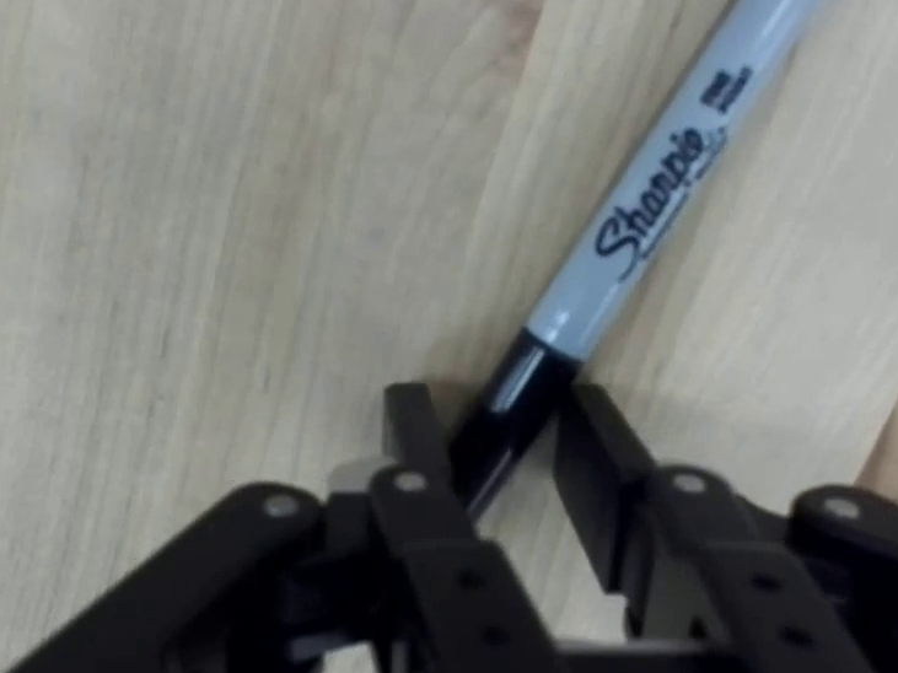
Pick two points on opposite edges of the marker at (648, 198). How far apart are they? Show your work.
True span ≈ 1.2 cm
Edges: (617, 177), (677, 217)
Span in pixels = sqrt((677 - 617)^2 + (217 - 177)^2) = 72 px
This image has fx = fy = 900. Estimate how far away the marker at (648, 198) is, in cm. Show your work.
Distance from the camera = focal length * true span / span in pixels = 900 * 1.2 / 72 = 15.0 cm
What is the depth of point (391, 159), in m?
0.162
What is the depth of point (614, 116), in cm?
15.7
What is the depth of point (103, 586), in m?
0.193
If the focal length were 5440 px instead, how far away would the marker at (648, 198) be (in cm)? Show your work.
Distance from the camera = focal length * true span / span in pixels = 5440 * 1.2 / 72 = 90.7 cm
